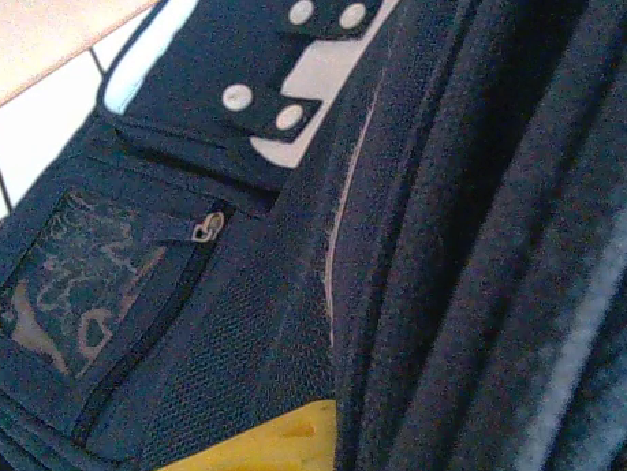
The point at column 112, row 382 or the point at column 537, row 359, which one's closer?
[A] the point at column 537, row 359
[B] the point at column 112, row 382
A
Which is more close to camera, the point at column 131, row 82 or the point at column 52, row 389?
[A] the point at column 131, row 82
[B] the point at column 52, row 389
B
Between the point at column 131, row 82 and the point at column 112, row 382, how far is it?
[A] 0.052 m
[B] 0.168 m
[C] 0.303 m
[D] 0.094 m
B
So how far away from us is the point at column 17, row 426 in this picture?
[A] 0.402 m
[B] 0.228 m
B
